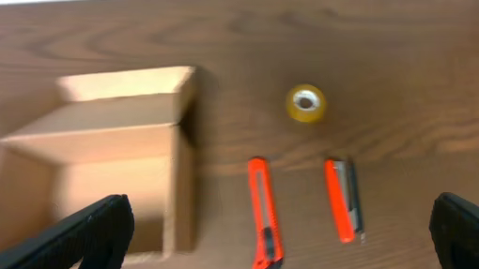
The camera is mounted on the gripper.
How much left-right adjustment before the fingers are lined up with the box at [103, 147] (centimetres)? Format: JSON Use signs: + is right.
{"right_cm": -21.4}
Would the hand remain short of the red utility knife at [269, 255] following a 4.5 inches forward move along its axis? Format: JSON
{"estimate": true}
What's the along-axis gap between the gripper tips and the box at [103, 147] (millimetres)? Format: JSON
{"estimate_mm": 245}
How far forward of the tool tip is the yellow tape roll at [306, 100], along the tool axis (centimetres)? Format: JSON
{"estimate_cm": 35.5}
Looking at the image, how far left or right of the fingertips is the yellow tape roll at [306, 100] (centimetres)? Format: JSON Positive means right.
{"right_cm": 4.5}
